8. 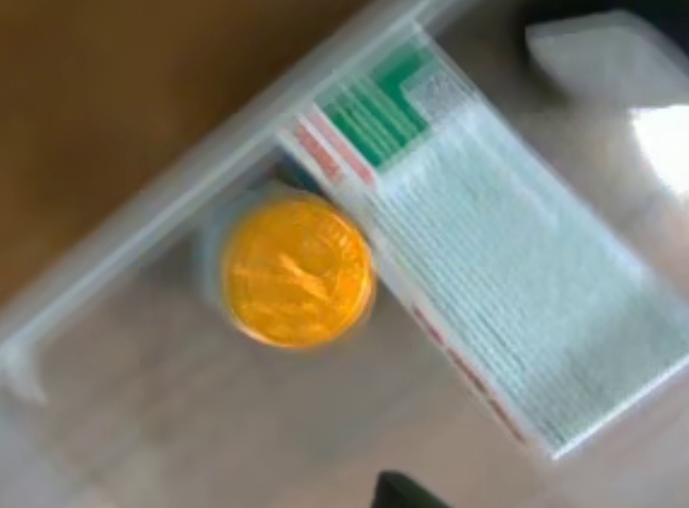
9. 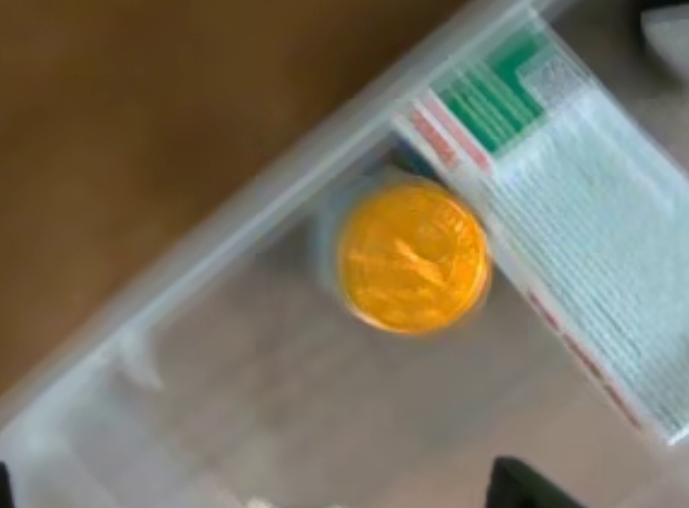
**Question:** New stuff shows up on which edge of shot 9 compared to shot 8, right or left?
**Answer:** left

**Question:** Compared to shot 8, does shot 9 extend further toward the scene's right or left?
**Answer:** left

